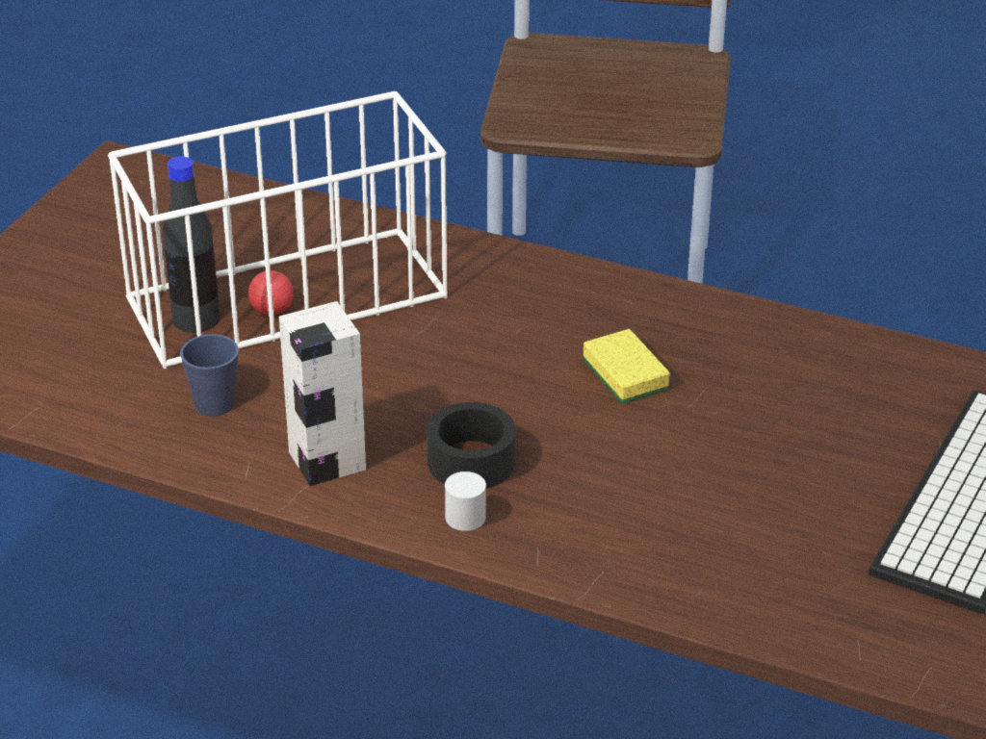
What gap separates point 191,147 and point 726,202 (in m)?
1.192

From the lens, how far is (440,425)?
2369 mm

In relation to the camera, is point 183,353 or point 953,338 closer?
point 183,353

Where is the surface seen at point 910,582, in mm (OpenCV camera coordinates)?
(448, 229, 2208)

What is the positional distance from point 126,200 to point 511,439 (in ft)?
1.854

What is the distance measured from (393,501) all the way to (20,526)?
143.4 centimetres

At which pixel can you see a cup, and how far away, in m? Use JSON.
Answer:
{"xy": [211, 372], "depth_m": 2.399}

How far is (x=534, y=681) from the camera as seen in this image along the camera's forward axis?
10.756 feet

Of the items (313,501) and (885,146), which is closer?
(313,501)

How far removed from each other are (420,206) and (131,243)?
6.207 feet

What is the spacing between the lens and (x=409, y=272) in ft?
8.525

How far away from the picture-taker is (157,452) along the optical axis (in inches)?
94.33

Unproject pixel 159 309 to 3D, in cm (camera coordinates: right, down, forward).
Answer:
(-40.1, -7.2, 247.1)

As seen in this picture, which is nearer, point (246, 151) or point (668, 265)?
point (668, 265)

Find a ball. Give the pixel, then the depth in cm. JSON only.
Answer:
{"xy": [278, 293], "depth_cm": 257.9}

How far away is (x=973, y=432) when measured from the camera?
2.408 m

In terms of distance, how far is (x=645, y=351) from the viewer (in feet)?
8.231

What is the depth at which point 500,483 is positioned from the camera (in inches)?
92.67

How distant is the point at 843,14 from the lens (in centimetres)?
509.0
